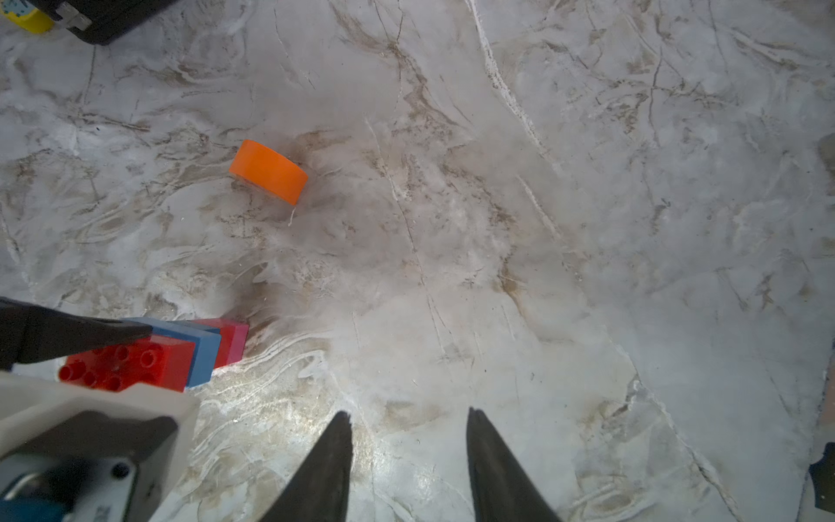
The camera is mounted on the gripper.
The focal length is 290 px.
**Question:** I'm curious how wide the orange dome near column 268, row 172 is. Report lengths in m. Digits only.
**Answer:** 0.033

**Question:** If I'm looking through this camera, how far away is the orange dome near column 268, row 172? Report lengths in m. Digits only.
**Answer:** 0.259

